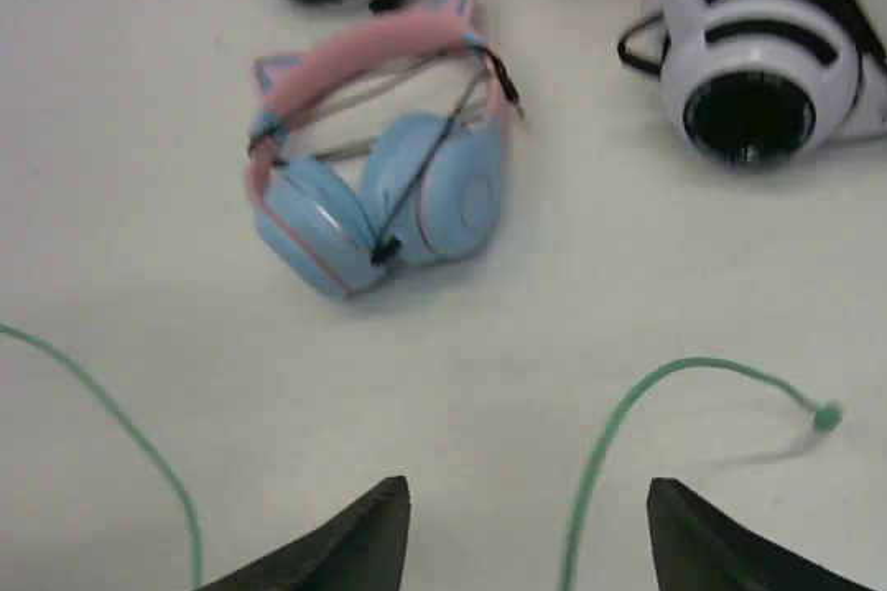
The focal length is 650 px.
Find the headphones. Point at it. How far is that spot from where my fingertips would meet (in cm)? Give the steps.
Where the fingertips would meet: pixel (526, 491), depth ≈ 14.9 cm
Headphones: pixel (425, 204), depth ≈ 34.3 cm
Forward = object depth − fingertip depth = 34.3 − 14.9 = 19.4 cm
Right of the fingertips ≈ -5.6 cm
Down from the fingertips ≈ -12.1 cm
Total distance = √(forward² + right² + down²) = √(19.4² + (-5.6)² + (-12.1)²) = 23.5 cm
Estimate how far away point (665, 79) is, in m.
0.34
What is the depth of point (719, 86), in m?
0.31
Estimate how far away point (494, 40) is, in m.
0.44
